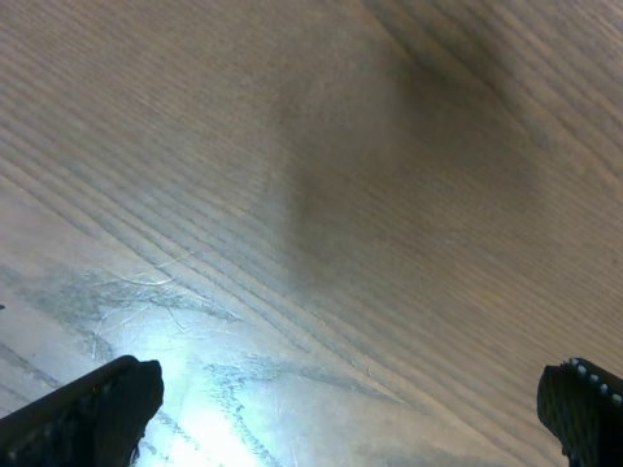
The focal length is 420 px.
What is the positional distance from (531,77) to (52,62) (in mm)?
277

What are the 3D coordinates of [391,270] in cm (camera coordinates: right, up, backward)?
(4.8, -2.2, -24.8)

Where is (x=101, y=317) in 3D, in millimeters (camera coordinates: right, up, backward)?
(-112, -45, -238)

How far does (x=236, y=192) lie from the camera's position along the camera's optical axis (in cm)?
24.2

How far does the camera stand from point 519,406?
25.2 cm

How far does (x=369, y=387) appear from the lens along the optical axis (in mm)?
247

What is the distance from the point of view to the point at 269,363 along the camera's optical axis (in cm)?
24.3

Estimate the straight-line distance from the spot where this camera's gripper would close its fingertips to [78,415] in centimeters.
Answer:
5.2

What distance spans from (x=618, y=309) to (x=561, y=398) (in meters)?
0.222

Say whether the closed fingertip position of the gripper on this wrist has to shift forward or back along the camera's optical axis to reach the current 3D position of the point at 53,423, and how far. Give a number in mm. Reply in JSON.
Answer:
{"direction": "back", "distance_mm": 23}

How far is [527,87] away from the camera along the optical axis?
254mm

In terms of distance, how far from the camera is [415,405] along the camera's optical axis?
0.815ft

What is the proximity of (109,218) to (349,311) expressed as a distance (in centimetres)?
14.2

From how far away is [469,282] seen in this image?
0.251m

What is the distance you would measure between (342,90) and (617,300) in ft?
0.732

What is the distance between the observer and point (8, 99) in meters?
0.235

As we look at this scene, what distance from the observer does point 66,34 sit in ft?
0.777

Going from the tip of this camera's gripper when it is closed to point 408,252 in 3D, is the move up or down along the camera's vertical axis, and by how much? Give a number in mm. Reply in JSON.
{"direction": "up", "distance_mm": 23}

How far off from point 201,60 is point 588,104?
0.793 ft

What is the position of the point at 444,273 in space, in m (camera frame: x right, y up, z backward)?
(0.081, -0.024, -0.250)

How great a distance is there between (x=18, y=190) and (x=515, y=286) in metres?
0.287

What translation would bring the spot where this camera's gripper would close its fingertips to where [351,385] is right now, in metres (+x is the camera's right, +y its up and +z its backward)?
(0.015, -0.056, -0.151)
